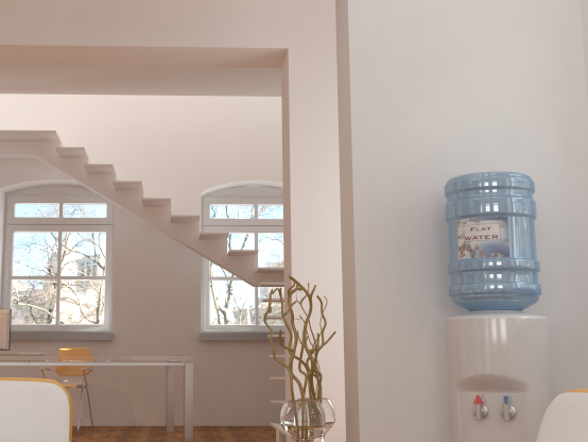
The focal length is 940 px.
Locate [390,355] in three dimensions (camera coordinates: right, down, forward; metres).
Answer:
(0.42, 0.59, 4.26)

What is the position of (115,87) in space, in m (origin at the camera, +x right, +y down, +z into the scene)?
(-1.79, -1.33, 9.27)

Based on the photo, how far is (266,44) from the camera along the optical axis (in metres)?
6.96

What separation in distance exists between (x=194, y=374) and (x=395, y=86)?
21.7 feet

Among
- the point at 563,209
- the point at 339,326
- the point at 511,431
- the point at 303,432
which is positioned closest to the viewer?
the point at 511,431

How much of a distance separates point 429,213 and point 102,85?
18.3 ft

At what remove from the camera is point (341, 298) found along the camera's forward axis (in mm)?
6751

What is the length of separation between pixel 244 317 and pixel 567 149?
857 cm

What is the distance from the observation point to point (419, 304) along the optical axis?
14.1ft

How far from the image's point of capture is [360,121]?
4.40 m

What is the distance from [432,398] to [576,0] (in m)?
2.02

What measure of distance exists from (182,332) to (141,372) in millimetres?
624

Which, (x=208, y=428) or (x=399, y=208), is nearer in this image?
(x=399, y=208)

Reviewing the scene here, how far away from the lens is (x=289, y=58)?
696 cm

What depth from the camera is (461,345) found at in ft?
12.9

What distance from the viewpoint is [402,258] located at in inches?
170

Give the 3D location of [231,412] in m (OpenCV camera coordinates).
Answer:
(-0.69, 2.10, 10.42)

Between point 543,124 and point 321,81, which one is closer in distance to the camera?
point 543,124

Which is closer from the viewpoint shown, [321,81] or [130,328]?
[321,81]

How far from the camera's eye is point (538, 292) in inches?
157

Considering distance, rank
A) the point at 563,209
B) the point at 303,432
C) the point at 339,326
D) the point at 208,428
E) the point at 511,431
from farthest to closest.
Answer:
the point at 208,428, the point at 339,326, the point at 563,209, the point at 303,432, the point at 511,431

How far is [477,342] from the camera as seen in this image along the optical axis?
3894mm

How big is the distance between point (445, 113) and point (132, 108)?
22.5 feet
